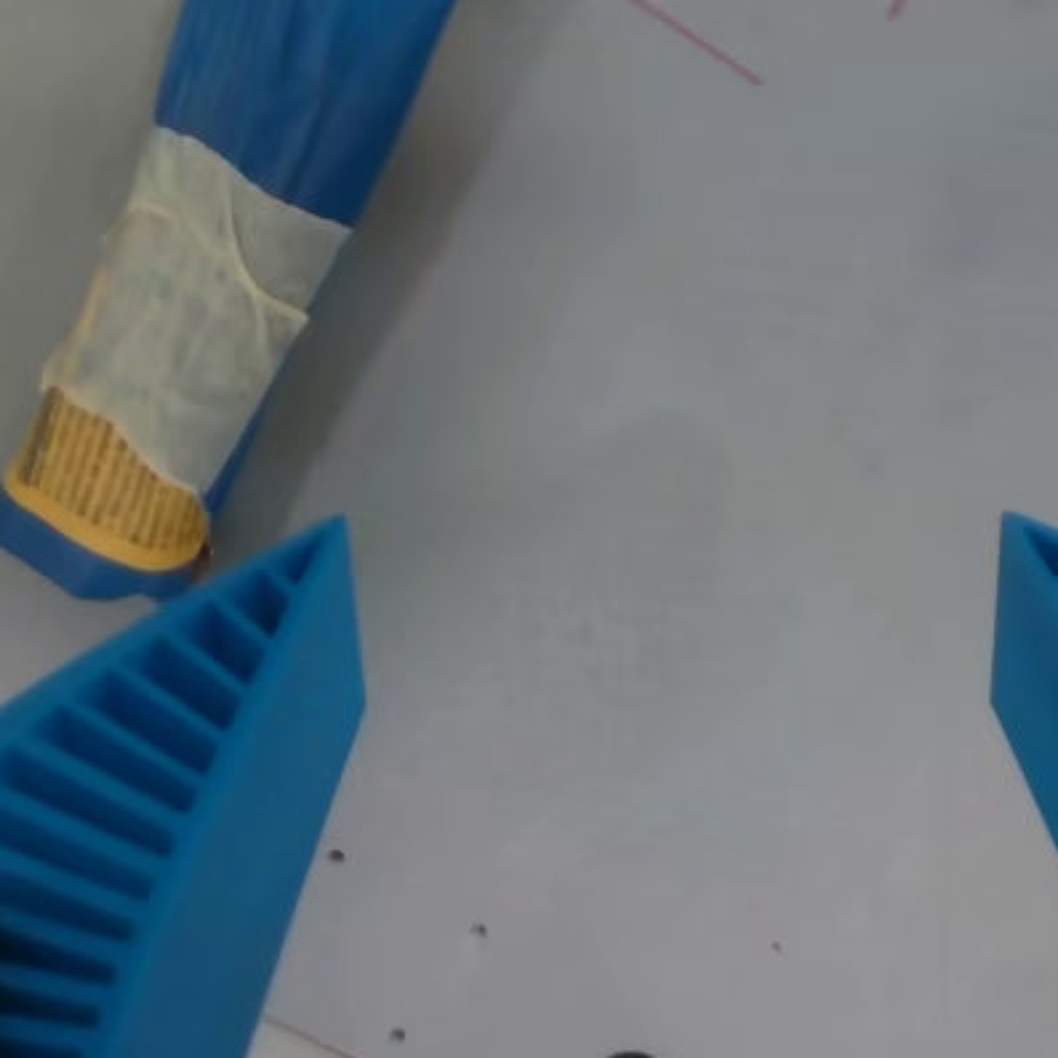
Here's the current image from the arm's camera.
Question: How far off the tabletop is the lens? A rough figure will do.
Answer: 285 millimetres.

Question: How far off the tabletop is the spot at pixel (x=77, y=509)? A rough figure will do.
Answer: 26 millimetres.

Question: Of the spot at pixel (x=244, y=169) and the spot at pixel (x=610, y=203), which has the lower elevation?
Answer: The spot at pixel (x=610, y=203).

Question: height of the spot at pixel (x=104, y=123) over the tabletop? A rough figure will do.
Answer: 0 millimetres.

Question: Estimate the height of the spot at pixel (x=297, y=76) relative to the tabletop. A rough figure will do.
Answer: 35 millimetres.

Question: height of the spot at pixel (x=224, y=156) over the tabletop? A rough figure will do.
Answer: 33 millimetres.

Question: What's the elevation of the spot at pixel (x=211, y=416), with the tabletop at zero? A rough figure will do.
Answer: 30 millimetres.

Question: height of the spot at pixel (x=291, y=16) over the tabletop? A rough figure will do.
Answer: 35 millimetres.

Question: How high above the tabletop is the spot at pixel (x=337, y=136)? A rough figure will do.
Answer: 33 millimetres.

